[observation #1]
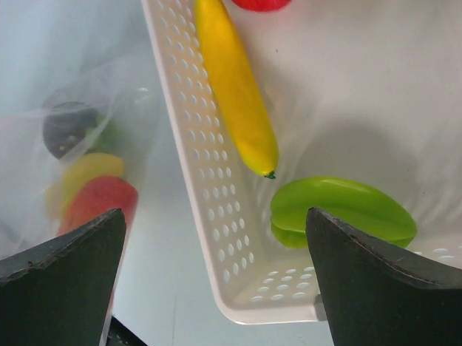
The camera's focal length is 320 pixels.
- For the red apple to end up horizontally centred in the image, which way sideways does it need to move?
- right
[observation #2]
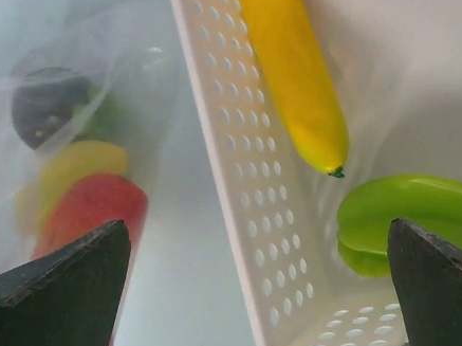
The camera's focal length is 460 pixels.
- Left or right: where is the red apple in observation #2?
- left
